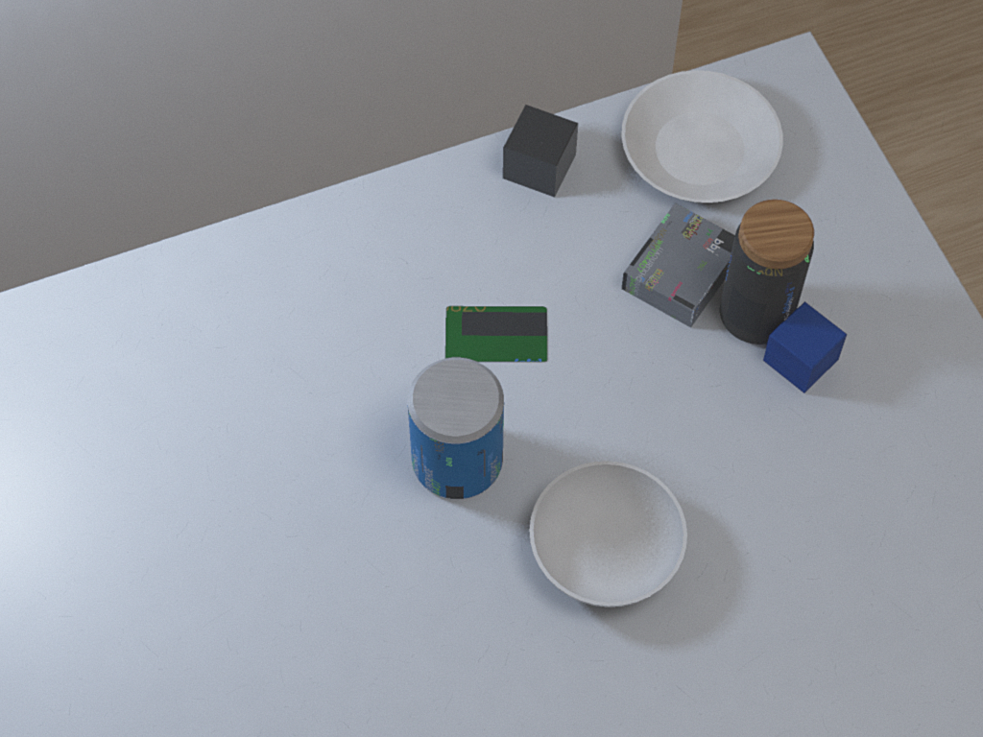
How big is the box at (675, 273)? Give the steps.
True size ≈ 9.0 cm
Endpoints: (656, 308), (705, 219)
Size in the image = √((705 − 656)² + (308 − 219)²) = 102 px
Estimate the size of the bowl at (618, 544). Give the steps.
True size ≈ 12.0 cm
Endpoints: (554, 480), (662, 587)
Size in the image = √((662 − 554)² + (587 − 480)²) = 152 px
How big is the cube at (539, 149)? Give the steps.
True size ≈ 6.7 cm
Endpoints: (526, 186), (552, 114)
Size in the image = √((552 − 526)² + (186 − 114)²) = 77 px
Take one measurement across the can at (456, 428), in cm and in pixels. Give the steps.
True size ≈ 7.2 cm
Endpoints: (409, 428), (503, 428)
Size in the image = 503 − 409 = 94 px
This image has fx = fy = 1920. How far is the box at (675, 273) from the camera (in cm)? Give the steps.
Depth = focal length × true size / size in the image = 1920 × 9.0 / 102 = 169.4 cm
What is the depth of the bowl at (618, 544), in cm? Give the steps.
Depth = focal length × true size / size in the image = 1920 × 12.0 / 152 = 151.6 cm
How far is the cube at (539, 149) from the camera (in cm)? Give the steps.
Depth = focal length × true size / size in the image = 1920 × 6.7 / 77 = 167.1 cm
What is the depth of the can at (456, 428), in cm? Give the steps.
Depth = focal length × true size / size in the image = 1920 × 7.2 / 94 = 147.1 cm
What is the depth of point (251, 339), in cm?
161.2
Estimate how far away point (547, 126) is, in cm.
165.7
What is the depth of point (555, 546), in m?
1.514
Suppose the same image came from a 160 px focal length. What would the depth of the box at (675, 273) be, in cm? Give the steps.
Depth = focal length × true size / size in the image = 160 × 9.0 / 102 = 14.1 cm
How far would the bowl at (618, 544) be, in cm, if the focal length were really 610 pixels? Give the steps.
Depth = focal length × true size / size in the image = 610 × 12.0 / 152 = 48.2 cm
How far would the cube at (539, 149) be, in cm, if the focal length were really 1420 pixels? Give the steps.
Depth = focal length × true size / size in the image = 1420 × 6.7 / 77 = 123.6 cm
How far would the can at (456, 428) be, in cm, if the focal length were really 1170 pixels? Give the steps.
Depth = focal length × true size / size in the image = 1170 × 7.2 / 94 = 89.6 cm
